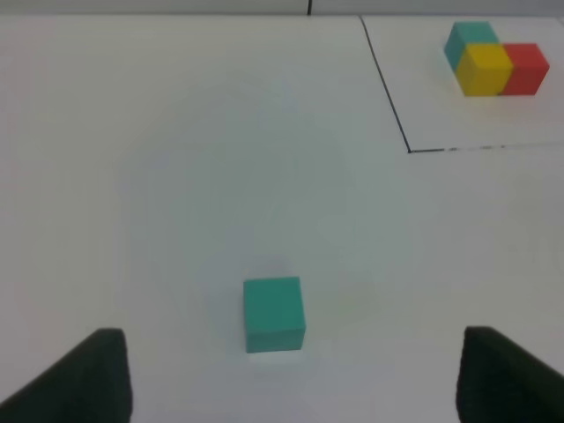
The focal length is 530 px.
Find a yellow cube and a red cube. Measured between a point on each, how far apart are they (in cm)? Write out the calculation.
Yellow cube: at (485, 70), depth: about 52.4 cm
Red cube: at (531, 66), depth: about 52.4 cm
Gap across the image: about 4.5 cm
Depth gap = 52.4 - 52.4 = 0.0 cm
Straight-line distance = sqrt(gap across the image^2 + depth gap^2) = sqrt(4.5^2 + 0.0^2) = 4.5 cm
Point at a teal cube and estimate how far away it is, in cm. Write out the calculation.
Position in the image: (275, 319)
Edge pixels: (272, 278), (276, 350)
Size in pixels = sqrt((276 - 272)^2 + (350 - 278)^2) = 72 px
Physical size: about 5.0 cm
Distance from the camera = focal length * physical size / size in pixels = 530 * 5.0 / 72 = 36.8 cm
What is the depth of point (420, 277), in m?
0.42
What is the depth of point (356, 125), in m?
0.51
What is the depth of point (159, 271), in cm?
41.0
